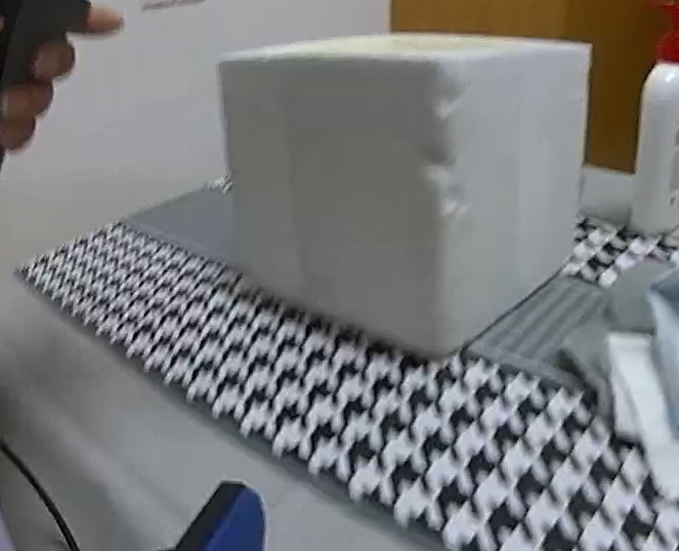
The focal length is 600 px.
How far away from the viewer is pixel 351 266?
0.335 metres

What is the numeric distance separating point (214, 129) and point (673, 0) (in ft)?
6.278

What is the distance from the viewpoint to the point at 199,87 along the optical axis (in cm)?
137.0

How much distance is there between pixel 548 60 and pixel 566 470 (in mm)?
225

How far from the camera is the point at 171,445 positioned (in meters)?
0.283

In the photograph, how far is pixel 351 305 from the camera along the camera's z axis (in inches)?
13.74

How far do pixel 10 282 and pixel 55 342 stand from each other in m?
0.158

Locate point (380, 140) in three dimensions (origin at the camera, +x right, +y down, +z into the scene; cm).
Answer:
(1.8, -6.6, 28.8)

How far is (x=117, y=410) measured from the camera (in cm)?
31.3

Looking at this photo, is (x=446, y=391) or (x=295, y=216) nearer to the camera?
(x=446, y=391)

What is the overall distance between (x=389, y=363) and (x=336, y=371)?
2.9 centimetres

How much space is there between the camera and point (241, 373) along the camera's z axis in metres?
0.332

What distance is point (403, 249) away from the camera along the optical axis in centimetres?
30.4

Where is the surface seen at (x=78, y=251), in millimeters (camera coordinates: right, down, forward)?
(-255, -27, 543)

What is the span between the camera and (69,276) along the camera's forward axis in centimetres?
49.0

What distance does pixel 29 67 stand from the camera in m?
0.233

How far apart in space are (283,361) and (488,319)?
0.120 metres

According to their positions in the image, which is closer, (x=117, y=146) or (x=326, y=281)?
(x=326, y=281)

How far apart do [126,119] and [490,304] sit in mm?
1146

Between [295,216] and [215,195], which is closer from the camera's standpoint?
[295,216]

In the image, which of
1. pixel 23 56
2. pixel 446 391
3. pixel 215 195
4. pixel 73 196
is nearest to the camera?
pixel 23 56

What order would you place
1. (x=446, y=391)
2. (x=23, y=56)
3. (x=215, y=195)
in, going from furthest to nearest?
1. (x=215, y=195)
2. (x=446, y=391)
3. (x=23, y=56)

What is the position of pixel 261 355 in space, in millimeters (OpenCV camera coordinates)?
(-46, 45, 348)
